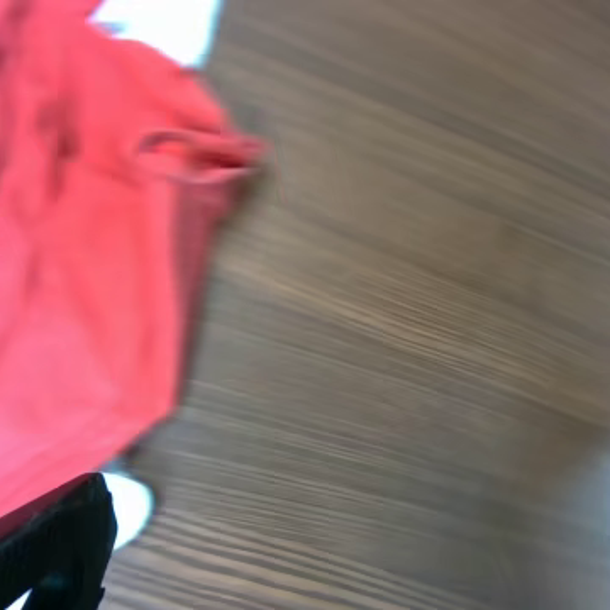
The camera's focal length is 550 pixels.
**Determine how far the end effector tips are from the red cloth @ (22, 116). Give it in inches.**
9.9 inches.

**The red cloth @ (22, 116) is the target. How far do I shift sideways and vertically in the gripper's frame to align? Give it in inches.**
6.4 inches to the left, then 1.6 inches up.

